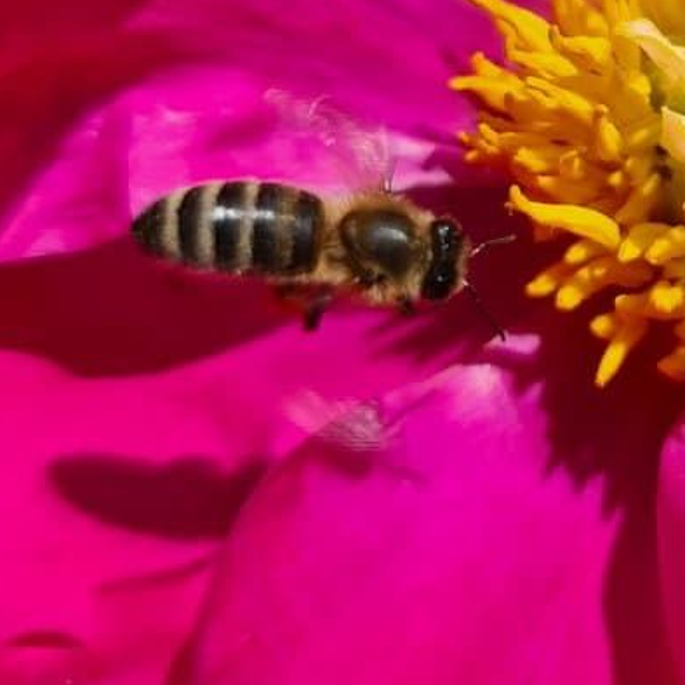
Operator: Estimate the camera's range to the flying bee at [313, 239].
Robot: 10.4cm
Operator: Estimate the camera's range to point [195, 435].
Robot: 11.0cm
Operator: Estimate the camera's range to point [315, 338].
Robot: 11.4cm
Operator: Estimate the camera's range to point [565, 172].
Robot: 11.1cm
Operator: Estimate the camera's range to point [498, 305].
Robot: 11.5cm
